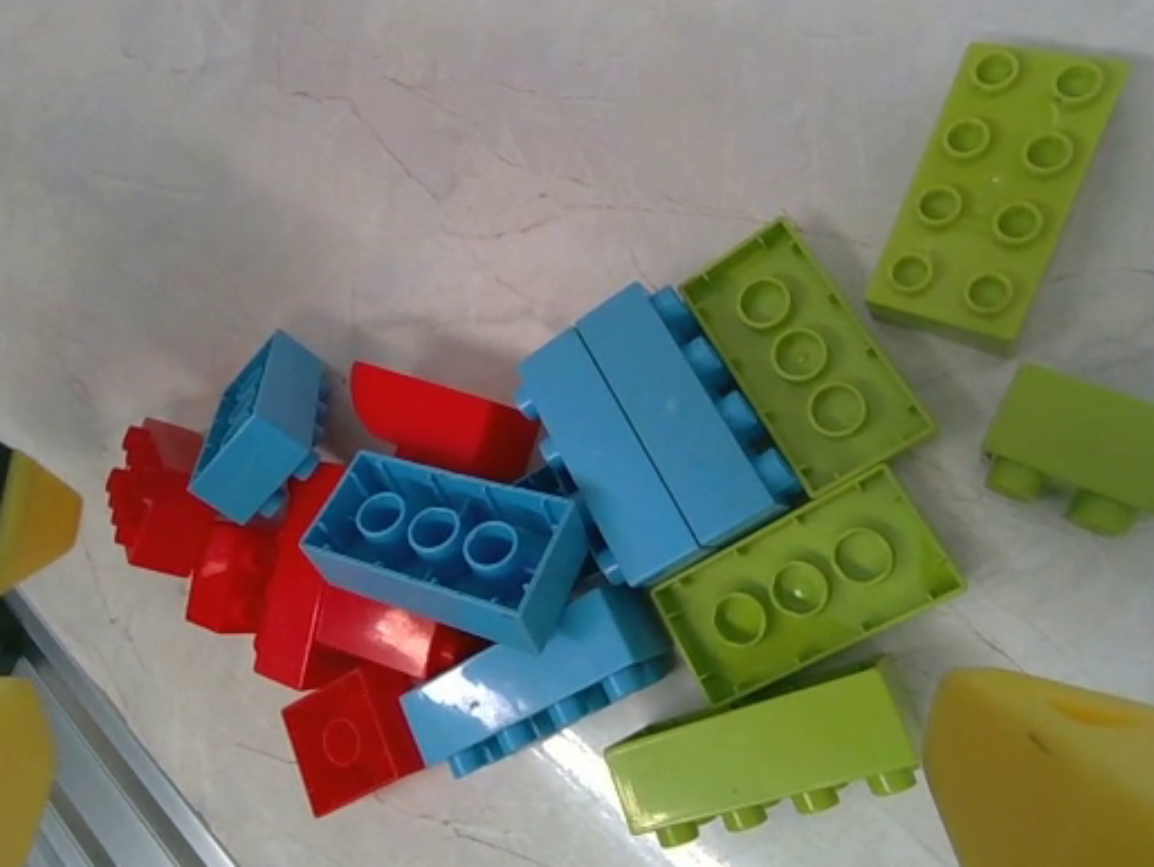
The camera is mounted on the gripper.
What would you say the width of the lime green lego at (1027, 113) is, in centimeters? Just the number.

3.2

Along whichever side is longest, how long is the lime green lego at (1027, 113), in centimeters? Just the number.

6.5

whats closer to the camera the lime green lego at (1027, 113) or the small green brick at (1112, 445)

small green brick

